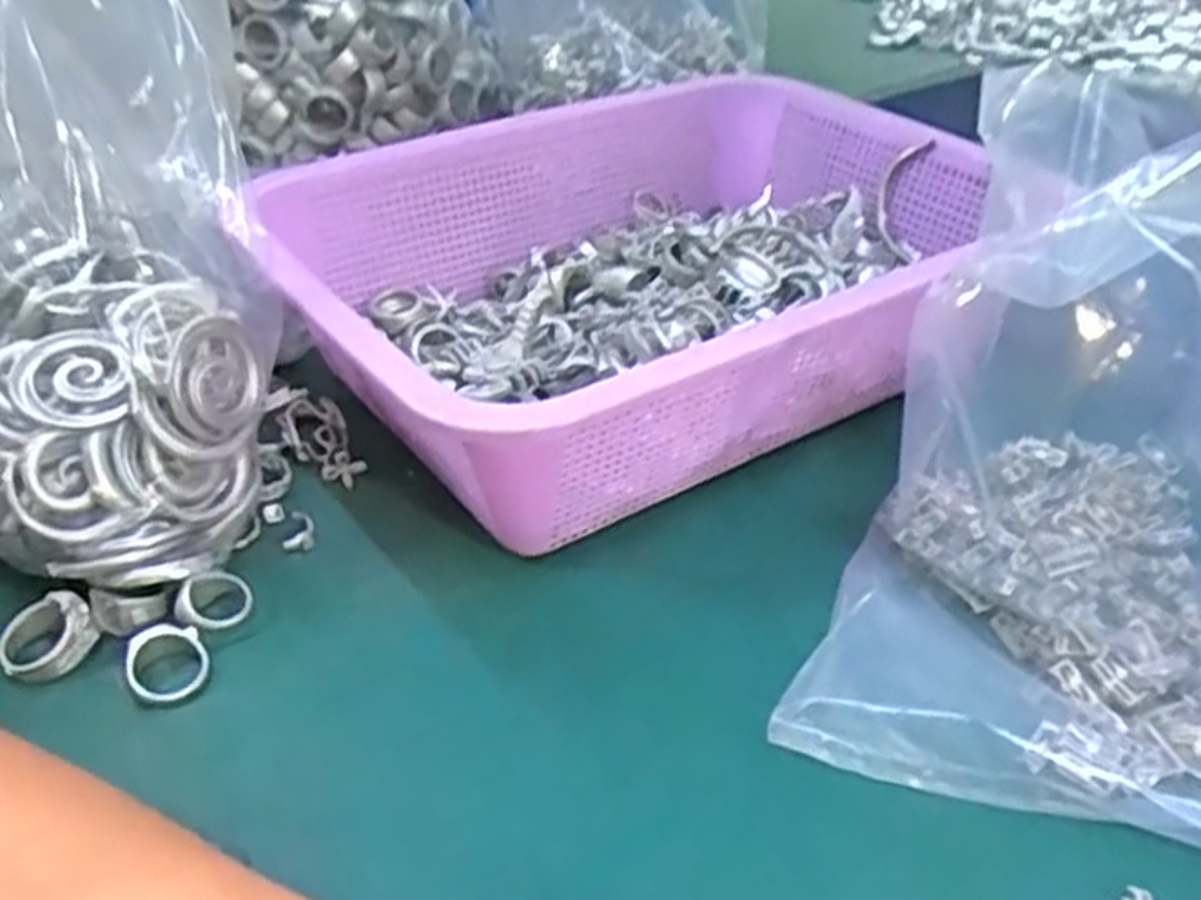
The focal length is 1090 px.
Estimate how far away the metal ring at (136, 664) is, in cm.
33.0
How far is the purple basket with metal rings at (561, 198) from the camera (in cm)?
45.2
